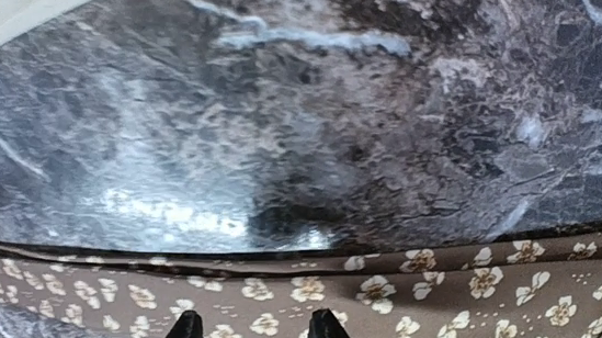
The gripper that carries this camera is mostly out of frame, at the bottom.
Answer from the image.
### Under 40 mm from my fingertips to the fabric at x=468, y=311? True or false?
False.

